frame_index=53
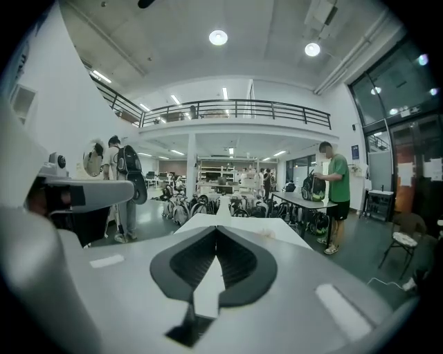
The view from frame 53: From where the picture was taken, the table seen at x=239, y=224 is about 0.67 m away.
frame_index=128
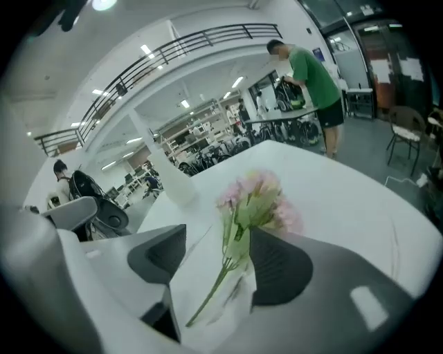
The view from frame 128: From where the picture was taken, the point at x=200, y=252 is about 0.18 m away.
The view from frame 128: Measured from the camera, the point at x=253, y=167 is 0.36 m away.
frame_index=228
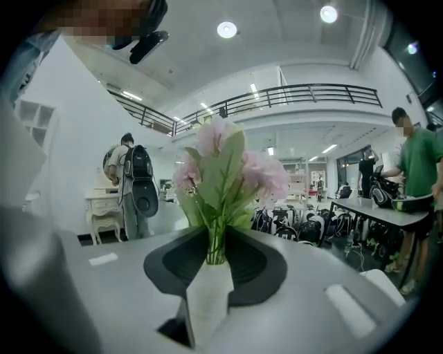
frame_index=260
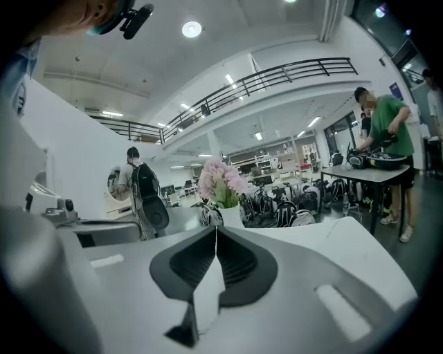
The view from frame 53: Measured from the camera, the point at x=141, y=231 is 1.49 m away.
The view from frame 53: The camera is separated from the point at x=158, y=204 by 3.26 m.
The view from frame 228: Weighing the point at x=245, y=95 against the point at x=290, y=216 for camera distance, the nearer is the point at x=290, y=216.
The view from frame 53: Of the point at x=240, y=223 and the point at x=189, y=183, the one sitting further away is the point at x=189, y=183.
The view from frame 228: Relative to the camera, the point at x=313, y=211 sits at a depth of 1.55 m.
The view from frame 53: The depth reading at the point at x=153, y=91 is 3.54 m.
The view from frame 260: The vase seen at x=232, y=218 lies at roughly 0.27 m from the camera.
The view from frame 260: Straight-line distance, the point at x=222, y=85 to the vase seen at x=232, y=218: 6.29 m.
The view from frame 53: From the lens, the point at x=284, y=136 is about 2.93 m away.
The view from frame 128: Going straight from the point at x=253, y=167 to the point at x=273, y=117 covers 1.15 m.
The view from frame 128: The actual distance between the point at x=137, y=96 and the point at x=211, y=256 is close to 3.36 m.
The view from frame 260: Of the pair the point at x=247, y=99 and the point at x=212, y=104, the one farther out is the point at x=212, y=104.
